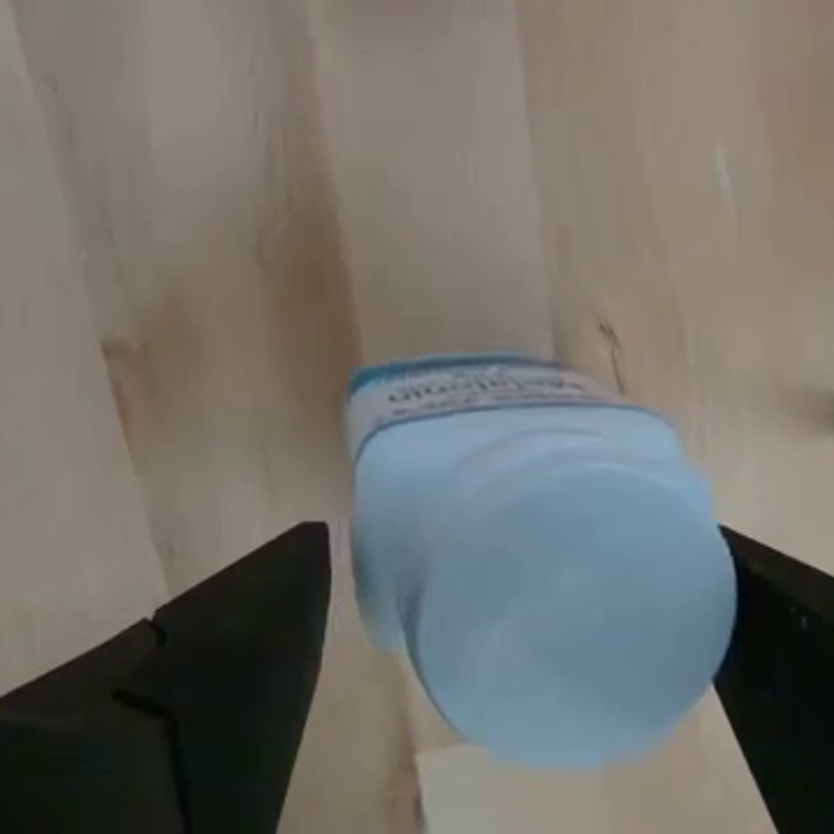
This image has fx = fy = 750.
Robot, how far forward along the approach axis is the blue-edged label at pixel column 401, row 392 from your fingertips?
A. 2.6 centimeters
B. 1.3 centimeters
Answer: A
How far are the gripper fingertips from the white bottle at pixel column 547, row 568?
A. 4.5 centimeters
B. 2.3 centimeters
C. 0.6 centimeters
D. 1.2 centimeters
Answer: B
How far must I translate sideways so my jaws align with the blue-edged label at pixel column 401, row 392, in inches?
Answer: 0.7 inches left
